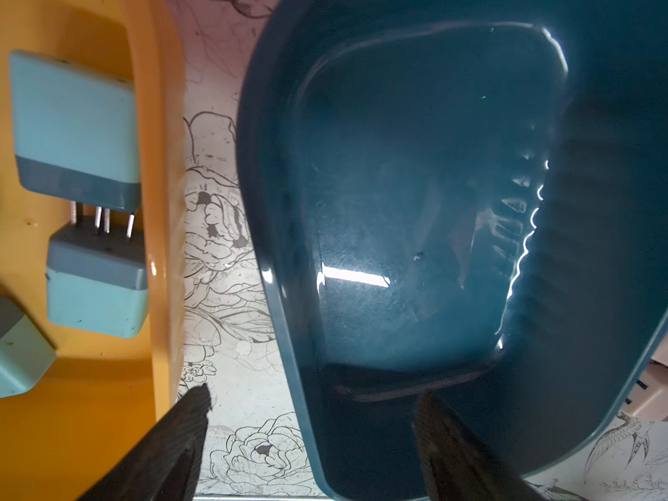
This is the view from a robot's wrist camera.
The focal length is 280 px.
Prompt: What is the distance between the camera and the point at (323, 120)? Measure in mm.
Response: 131

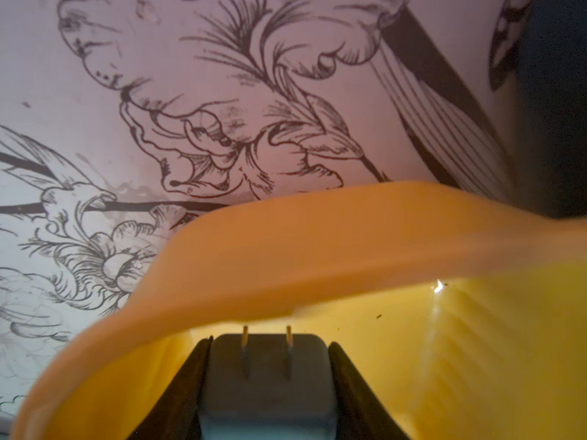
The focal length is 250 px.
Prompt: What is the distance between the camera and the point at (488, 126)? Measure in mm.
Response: 108

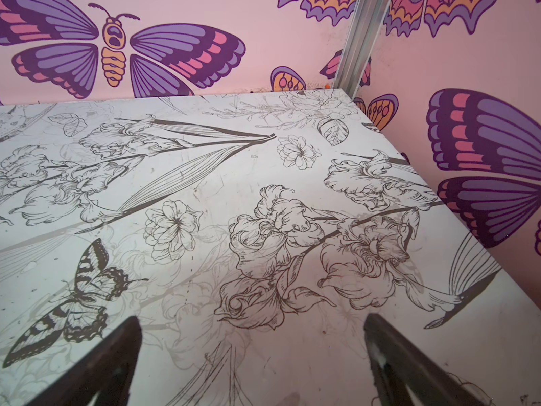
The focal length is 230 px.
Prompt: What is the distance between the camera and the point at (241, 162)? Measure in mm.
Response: 277

